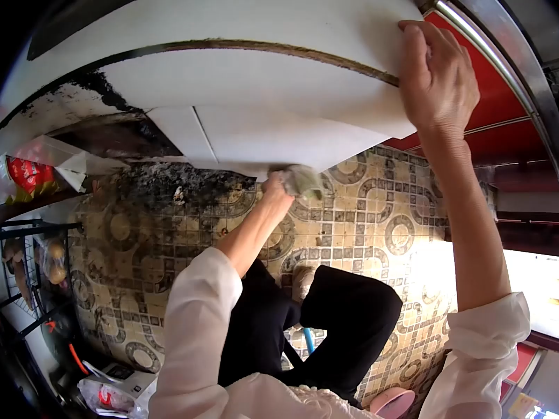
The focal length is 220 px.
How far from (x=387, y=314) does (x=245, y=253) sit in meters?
0.304

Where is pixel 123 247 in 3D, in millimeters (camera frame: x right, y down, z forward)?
(-619, 133, 673)

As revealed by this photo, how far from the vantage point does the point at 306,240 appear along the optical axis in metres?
0.797

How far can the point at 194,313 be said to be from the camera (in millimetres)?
245

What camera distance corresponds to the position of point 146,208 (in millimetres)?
700

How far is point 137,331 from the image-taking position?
0.656m

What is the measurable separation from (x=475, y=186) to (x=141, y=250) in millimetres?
909

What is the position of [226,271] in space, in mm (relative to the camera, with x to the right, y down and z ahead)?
(-79, 88, 297)

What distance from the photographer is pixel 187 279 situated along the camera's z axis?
0.274 meters

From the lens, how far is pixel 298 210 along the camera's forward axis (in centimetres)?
79.7

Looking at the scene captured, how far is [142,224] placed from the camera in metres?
0.687

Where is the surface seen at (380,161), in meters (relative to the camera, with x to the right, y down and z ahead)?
(0.442, -0.219, 0.868)

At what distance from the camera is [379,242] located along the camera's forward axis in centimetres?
86.1

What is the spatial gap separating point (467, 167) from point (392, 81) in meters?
0.095

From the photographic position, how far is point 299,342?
2.561ft
